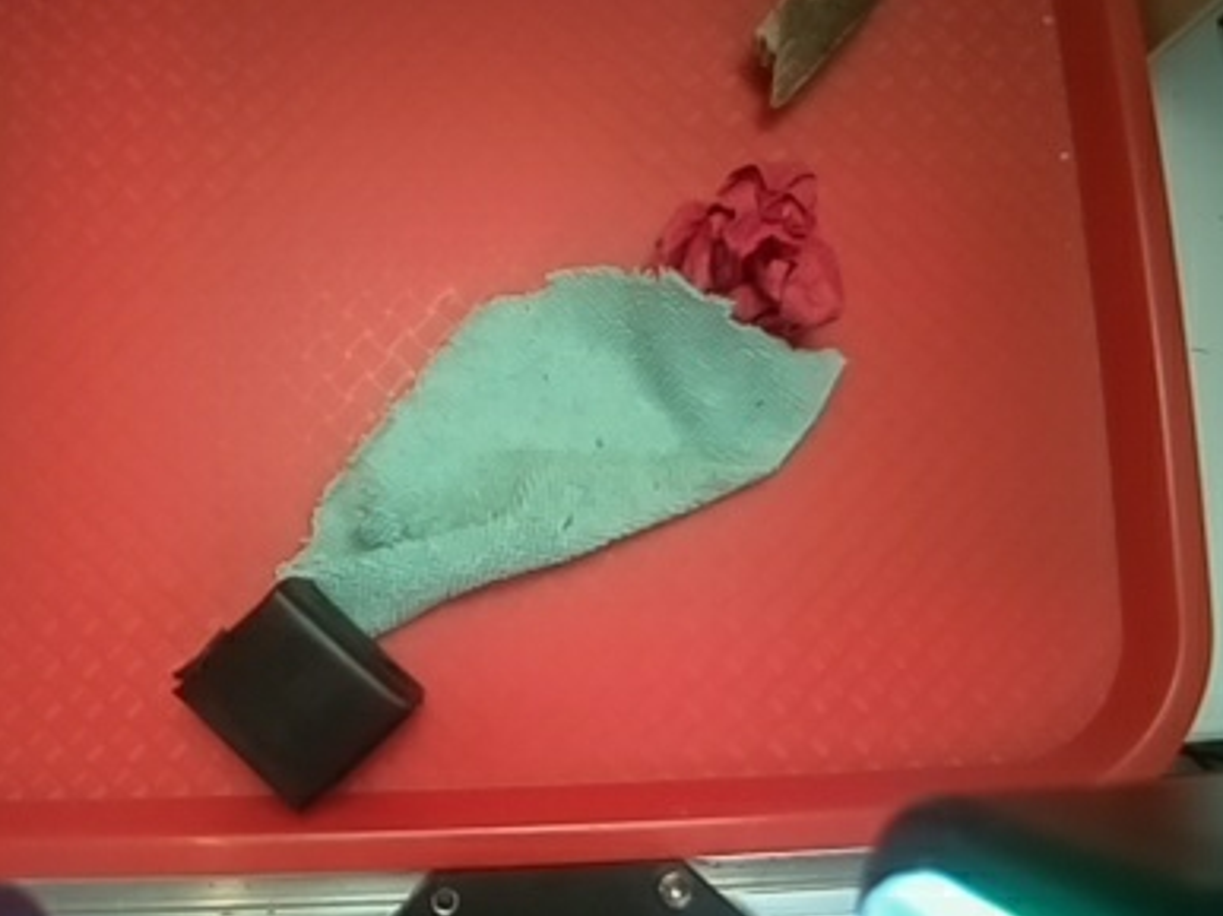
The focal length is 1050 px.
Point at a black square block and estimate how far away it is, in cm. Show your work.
Pixel: (296, 692)
Edges: (231, 625), (366, 759)
Apparent span = √((366 − 231)² + (759 − 625)²) = 190 px
Physical span ≈ 5.0 cm
Depth = focal length × physical span / apparent span = 1050 × 5.0 / 190 = 27.6 cm
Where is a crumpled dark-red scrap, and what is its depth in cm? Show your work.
Pixel: (761, 245)
Edges: (697, 203), (840, 284)
Apparent span = √((840 − 697)² + (284 − 203)²) = 164 px
Physical span ≈ 4.5 cm
Depth = focal length × physical span / apparent span = 1050 × 4.5 / 164 = 28.8 cm
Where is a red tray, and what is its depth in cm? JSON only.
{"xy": [476, 828], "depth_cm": 27.8}
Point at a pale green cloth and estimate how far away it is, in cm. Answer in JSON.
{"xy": [556, 451], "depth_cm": 29.3}
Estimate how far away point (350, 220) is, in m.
0.298
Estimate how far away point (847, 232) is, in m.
0.301
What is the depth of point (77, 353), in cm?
29.4
